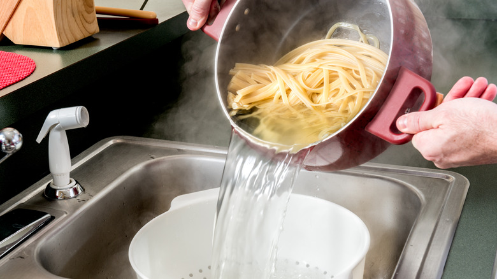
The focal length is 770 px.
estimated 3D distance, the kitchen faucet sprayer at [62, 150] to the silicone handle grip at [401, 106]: 50 centimeters
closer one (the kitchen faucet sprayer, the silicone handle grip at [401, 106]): the silicone handle grip
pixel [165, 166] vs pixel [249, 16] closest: pixel [249, 16]
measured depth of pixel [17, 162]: 119 centimeters
